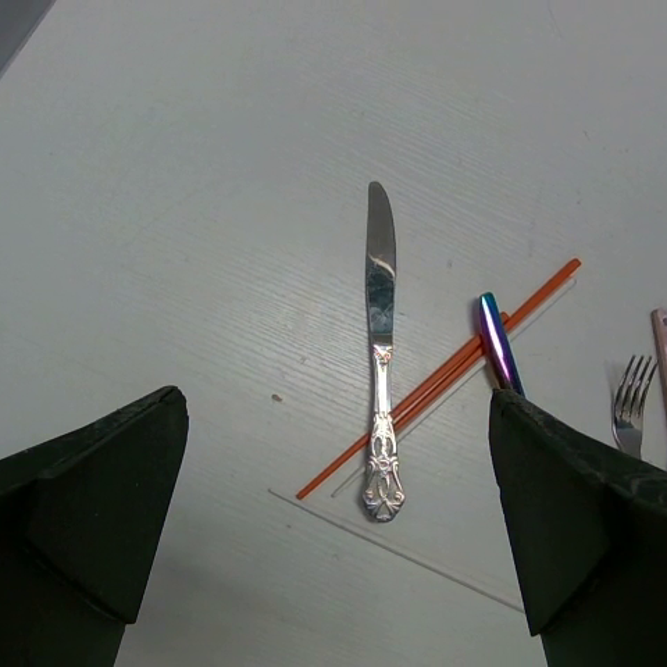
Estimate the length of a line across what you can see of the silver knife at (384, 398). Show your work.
Physical span ≈ 22.6 cm
Edge pixels: (384, 188), (384, 521)
Apparent span = 521 − 188 = 333 px
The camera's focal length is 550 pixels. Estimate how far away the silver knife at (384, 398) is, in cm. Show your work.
Depth = focal length × physical span / apparent span = 550 × 22.6 / 333 = 37.3 cm
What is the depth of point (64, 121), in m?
0.36
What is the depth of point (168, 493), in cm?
13.8
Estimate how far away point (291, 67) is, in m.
0.39
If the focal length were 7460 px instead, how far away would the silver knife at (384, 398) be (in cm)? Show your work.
Depth = focal length × physical span / apparent span = 7460 × 22.6 / 333 = 506.3 cm
